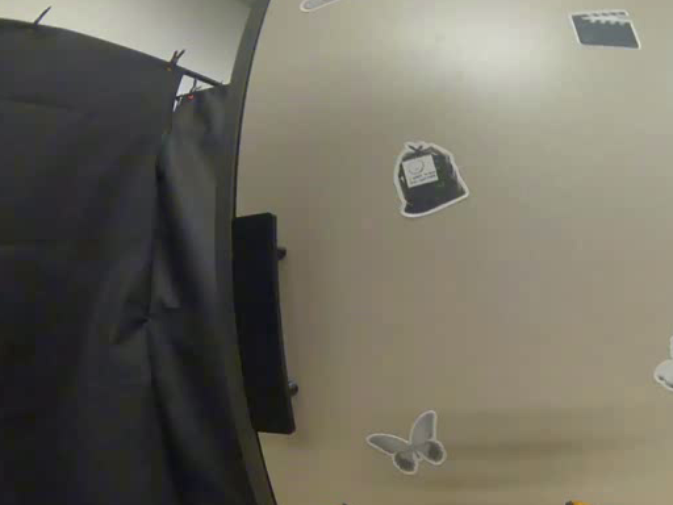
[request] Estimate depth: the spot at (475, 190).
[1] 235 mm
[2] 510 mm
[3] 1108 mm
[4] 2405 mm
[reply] 1
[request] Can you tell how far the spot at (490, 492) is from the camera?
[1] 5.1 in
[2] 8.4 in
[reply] 2
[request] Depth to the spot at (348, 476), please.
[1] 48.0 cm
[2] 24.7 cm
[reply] 2
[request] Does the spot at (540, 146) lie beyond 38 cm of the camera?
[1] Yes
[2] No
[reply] 2
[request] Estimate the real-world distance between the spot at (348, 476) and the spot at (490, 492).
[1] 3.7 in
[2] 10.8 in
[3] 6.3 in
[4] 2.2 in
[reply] 1
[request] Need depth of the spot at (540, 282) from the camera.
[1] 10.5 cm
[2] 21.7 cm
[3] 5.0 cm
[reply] 2
